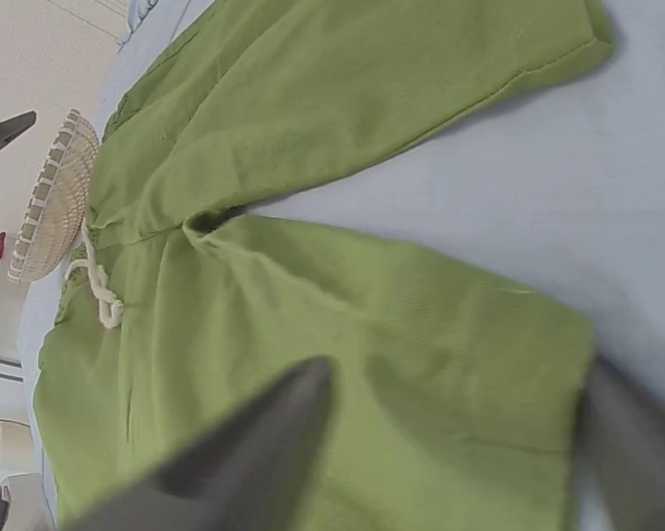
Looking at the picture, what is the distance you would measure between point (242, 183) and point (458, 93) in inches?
4.26

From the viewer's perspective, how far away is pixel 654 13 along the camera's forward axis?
0.07 meters

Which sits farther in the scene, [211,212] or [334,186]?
[211,212]

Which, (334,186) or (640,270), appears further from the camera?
(334,186)

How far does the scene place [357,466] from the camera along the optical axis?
128mm

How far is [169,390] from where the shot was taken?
19.7 cm

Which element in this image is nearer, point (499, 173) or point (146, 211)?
point (499, 173)

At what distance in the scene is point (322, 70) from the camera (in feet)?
0.53

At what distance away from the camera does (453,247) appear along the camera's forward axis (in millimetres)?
114

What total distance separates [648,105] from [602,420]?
0.07m

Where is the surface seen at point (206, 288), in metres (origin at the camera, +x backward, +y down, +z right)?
(-0.204, 0.012, -0.058)

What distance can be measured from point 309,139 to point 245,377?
0.09 m

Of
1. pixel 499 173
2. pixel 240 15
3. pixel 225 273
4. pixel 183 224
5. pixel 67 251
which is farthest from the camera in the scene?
pixel 67 251

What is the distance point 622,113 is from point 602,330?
0.05 metres

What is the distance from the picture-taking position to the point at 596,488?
0.08 metres

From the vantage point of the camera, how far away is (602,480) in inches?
3.03

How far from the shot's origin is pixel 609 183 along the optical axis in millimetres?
82

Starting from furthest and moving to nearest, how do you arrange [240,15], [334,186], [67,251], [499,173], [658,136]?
[67,251], [240,15], [334,186], [499,173], [658,136]

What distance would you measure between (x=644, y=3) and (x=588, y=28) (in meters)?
0.02

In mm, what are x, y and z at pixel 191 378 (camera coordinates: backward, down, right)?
(-194, 51, -62)

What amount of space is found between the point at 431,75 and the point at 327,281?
7.4 cm

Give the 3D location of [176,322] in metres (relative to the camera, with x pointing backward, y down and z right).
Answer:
(-0.205, 0.028, -0.073)

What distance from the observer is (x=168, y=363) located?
20.1cm
